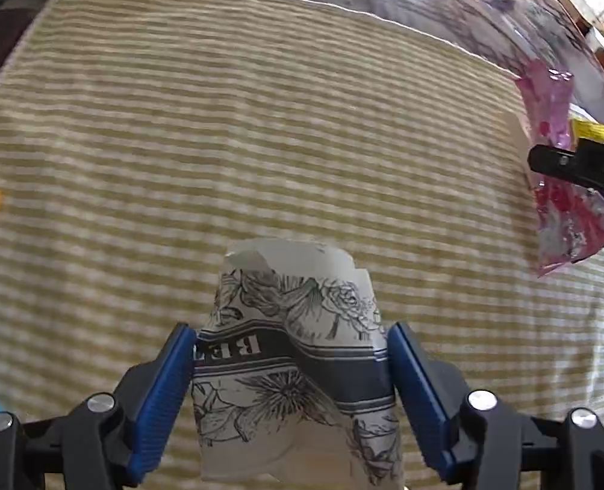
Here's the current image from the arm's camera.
Looking through the camera, point (x=453, y=151) is about 24.7cm away.
Given point (x=387, y=301) and point (x=222, y=386), the farther one from the lens is point (x=387, y=301).
Going straight from point (x=584, y=317) to point (x=222, y=386) covers 27.2cm.
Looking at point (x=556, y=43) and point (x=370, y=339), the camera sits closer to point (x=370, y=339).
The distance between the camera and point (x=95, y=84) comes out to 20.4cm.
